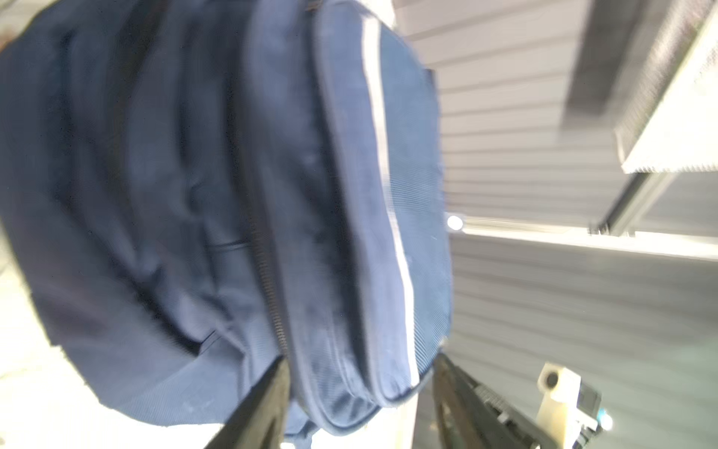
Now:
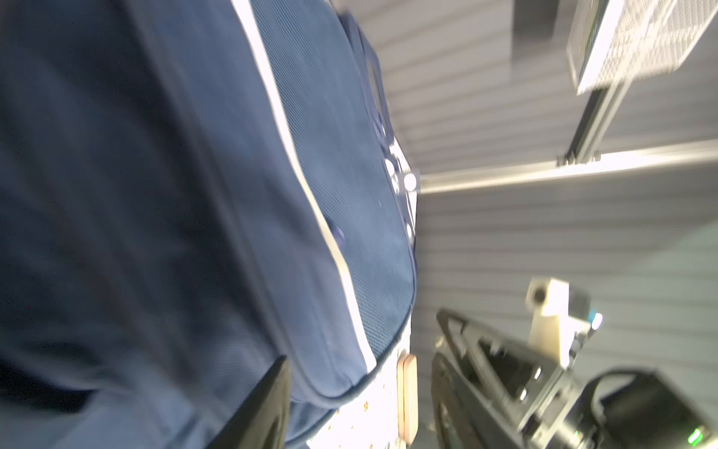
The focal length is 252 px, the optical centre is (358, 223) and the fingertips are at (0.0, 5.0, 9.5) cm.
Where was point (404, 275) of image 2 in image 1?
[444, 308]
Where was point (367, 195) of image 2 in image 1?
[426, 229]
